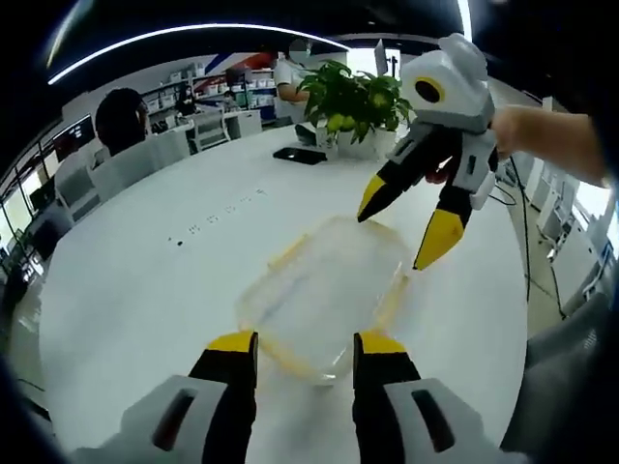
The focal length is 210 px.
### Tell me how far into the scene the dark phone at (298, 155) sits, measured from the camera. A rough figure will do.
around 61 cm

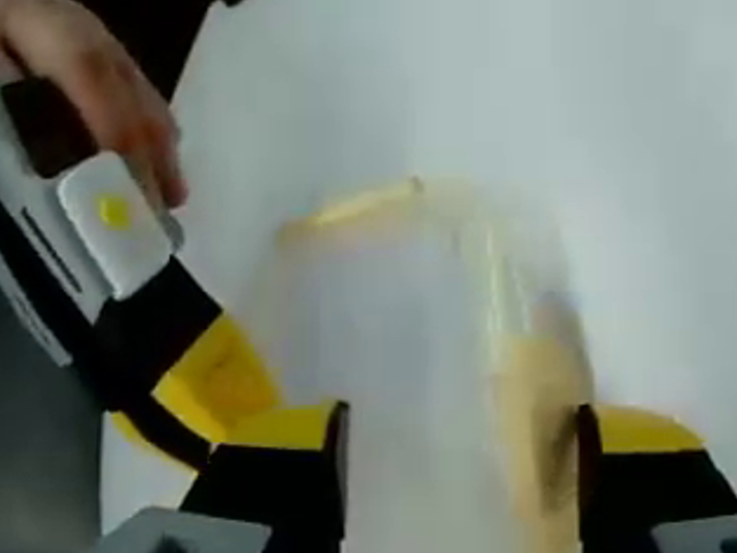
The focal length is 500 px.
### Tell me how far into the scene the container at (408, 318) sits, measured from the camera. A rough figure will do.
around 23 cm

